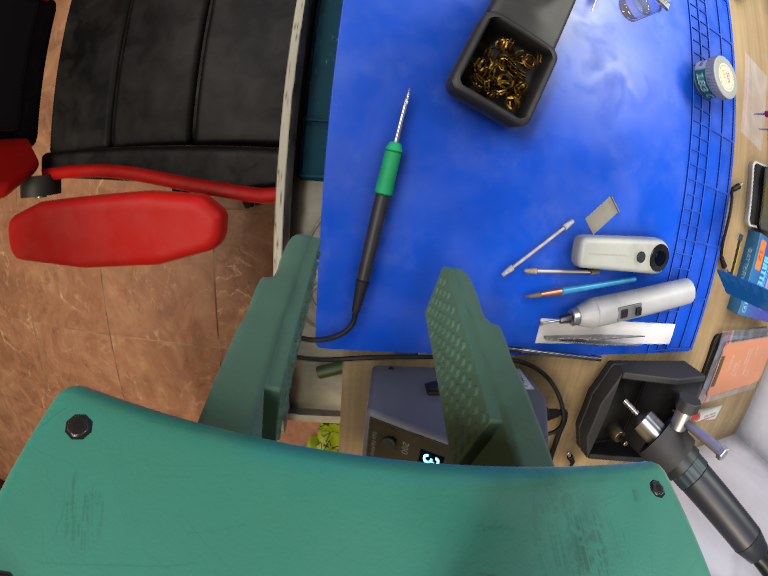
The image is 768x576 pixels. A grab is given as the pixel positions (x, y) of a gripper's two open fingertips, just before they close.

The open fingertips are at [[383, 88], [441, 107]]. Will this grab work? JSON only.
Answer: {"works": false, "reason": "off_balance"}

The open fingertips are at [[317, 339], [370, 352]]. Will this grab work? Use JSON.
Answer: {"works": false, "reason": "slips"}

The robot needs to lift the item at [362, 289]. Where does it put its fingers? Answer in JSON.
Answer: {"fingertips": [[350, 220], [397, 237]]}

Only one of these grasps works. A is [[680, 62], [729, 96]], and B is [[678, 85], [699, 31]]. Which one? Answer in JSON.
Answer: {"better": "A", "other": "slips"}

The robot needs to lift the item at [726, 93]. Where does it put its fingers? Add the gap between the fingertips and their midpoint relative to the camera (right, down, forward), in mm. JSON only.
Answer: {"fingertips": [[697, 47], [714, 111]], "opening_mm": 63, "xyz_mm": [305, -197, 222]}

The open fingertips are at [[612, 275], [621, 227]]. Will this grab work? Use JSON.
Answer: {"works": true}

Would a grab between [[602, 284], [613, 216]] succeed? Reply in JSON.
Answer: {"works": true}

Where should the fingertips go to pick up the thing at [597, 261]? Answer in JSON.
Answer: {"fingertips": [[614, 281], [622, 222]]}

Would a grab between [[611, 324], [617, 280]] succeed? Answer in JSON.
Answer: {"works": true}

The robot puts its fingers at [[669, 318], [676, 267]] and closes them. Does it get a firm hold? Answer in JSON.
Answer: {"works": false, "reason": "off_balance"}

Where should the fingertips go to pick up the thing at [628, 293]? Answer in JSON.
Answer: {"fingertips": [[617, 324], [621, 277]]}

